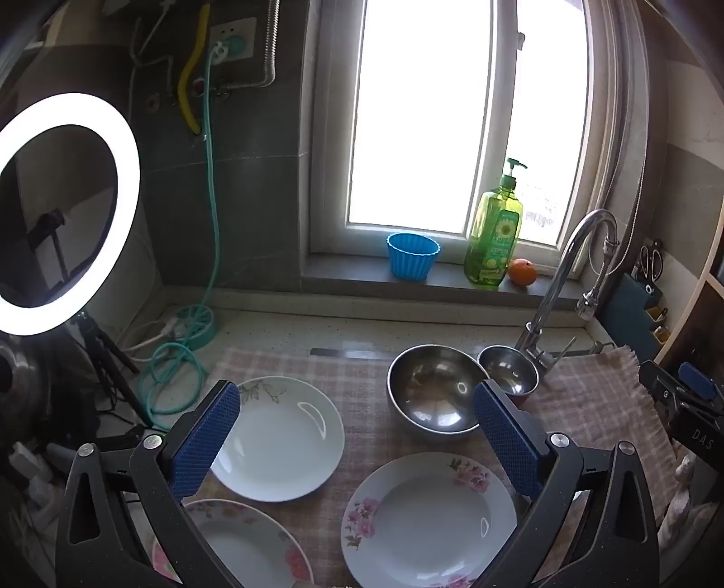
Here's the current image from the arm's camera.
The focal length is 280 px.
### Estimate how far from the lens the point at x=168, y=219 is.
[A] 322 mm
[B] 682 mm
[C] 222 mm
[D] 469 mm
D

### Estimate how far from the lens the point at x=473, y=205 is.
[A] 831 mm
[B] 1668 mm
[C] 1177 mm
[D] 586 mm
D

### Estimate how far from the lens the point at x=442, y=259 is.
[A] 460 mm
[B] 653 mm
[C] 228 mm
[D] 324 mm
B

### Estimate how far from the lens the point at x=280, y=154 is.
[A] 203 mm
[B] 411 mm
B

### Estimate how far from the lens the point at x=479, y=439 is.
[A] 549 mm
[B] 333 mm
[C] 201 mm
B

